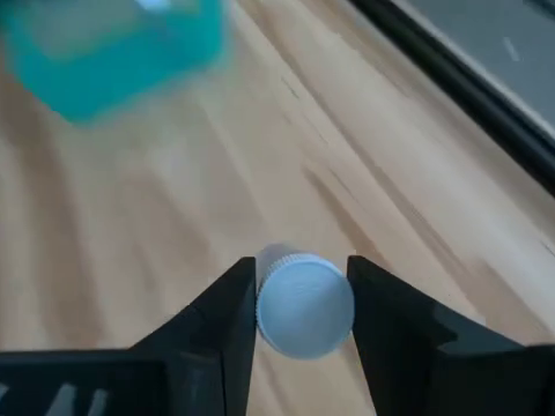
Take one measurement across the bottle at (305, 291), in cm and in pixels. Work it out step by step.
Real size ≈ 2.6 cm
Opposite edges: (305, 252), (305, 358)
Apparent size = 358 - 252 = 106 px
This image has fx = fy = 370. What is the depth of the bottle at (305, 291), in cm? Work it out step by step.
Distance = focal length * real size / apparent size = 370 * 2.6 / 106 = 9.1 cm
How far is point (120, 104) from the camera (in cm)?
34.3
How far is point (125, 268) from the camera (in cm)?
26.6
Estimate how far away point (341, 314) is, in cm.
9.1
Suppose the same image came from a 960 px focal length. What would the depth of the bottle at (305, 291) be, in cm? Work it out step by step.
Distance = focal length * real size / apparent size = 960 * 2.6 / 106 = 23.5 cm
